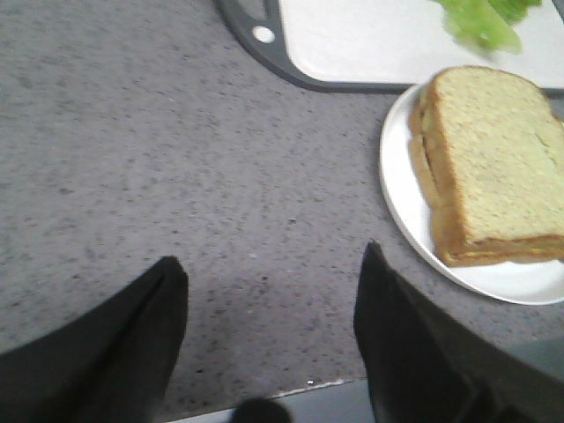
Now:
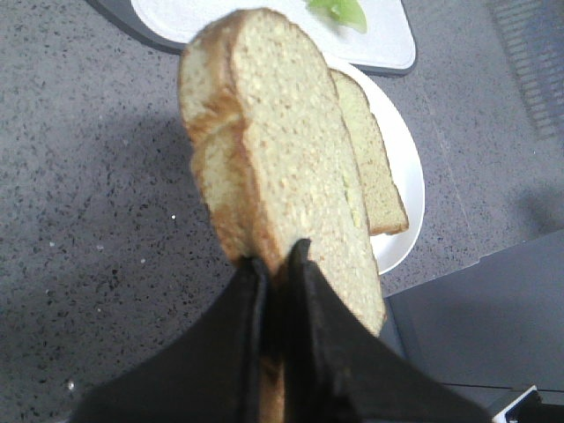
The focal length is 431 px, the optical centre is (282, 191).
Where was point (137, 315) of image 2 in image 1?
[283, 322]
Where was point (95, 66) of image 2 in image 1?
[257, 106]
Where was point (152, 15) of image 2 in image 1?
[305, 61]
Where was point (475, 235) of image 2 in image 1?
out of view
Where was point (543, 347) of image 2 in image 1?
out of view
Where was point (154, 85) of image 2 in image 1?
[305, 118]
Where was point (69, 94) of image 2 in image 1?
[236, 129]
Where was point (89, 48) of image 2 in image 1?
[253, 93]
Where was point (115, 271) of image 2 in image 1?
[264, 278]
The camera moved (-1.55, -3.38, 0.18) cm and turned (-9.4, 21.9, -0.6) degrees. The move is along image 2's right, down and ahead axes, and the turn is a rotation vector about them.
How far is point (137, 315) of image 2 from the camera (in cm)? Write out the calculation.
Match in image 1: (283, 322)
Lens distortion: small
Corrected for the turn = (283, 322) rotated by (9.4, -21.9, 0.6) degrees = (112, 253)
Shift in y = 253 − 315 = -62 px
Pixels from centre = 253 − 191 = 62 px
Depth = (focal length × move down − pixels from centre × move ahead) ÷ shift = (431 × (-3.38) − 62 × 0.18) ÷ (-62) = (-1456.78 − 11.16) ÷ (-62) = -1467.94 ÷ (-62) = 23.7 cm
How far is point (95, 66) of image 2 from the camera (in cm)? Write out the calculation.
Match in image 1: (257, 106)
Lens distortion: small
Corrected for the turn = (257, 106) rotated by (9.4, -21.9, 0.6) degrees = (74, 14)
Shift in y = 14 − 66 = -52 px
Pixels from centre = 14 − 191 = -177 px
Depth = (focal length × move down − pixels from centre × move ahead) ÷ shift = (431 × (-3.38) − (-177) × 0.18) ÷ (-52) = (-1456.78 − (-31.86)) ÷ (-52) = -1424.92 ÷ (-52) = 27.4 cm
